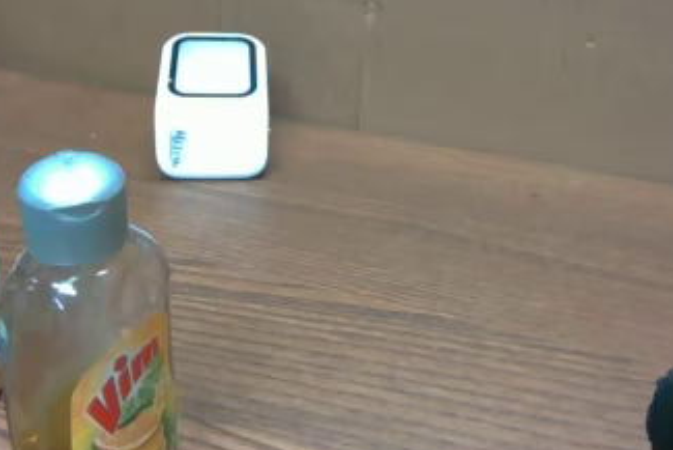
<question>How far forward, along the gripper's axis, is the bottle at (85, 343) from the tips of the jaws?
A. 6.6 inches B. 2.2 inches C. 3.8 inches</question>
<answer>C</answer>
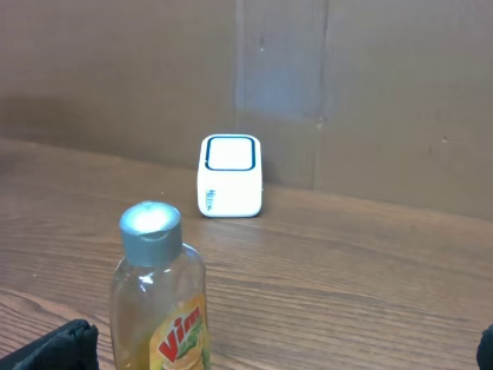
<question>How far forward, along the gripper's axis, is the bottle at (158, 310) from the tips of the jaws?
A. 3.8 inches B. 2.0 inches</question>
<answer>A</answer>
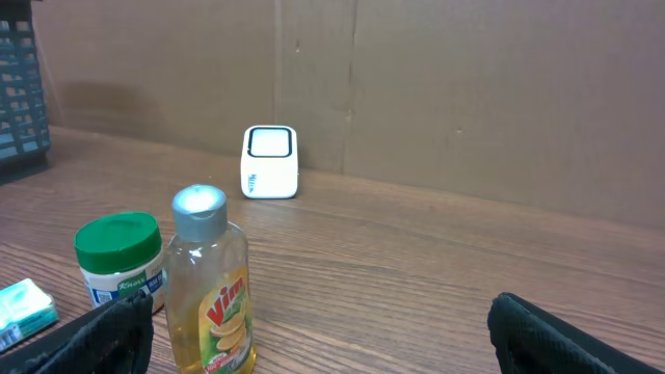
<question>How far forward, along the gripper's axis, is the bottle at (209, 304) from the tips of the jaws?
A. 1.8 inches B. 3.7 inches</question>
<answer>B</answer>
